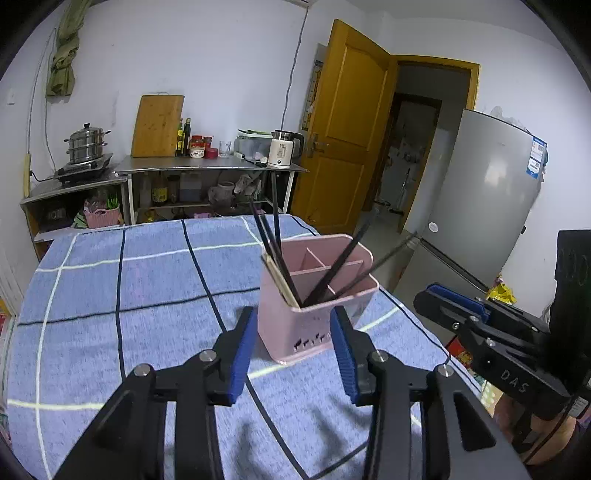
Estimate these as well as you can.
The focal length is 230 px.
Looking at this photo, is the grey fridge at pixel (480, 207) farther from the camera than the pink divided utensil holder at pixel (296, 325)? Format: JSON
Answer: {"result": true}
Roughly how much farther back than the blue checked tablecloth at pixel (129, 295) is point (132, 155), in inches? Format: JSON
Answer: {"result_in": 32.3}
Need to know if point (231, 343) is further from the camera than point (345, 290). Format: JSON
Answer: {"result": false}
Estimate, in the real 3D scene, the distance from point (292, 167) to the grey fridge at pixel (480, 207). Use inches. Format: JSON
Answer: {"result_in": 45.2}
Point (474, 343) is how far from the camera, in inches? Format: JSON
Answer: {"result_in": 3.6}
